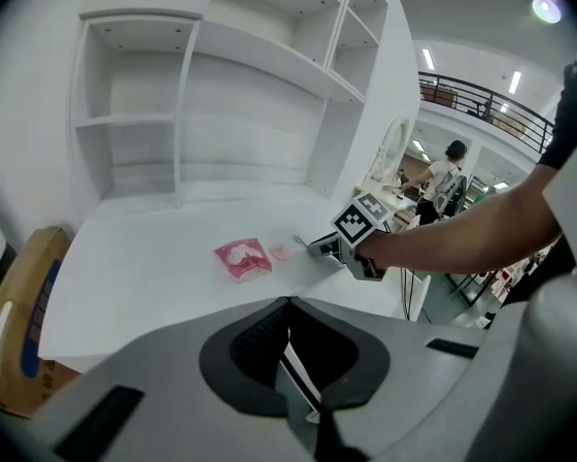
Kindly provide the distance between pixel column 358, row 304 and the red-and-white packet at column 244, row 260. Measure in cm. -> Roughly 40 centimetres
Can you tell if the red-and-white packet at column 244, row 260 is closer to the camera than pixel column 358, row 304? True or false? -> True
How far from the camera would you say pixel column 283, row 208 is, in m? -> Roughly 0.58 metres
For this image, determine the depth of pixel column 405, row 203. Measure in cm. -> Roughly 140 centimetres
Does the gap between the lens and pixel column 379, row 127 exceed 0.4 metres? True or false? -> True
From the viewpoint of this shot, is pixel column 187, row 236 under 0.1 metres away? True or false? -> False
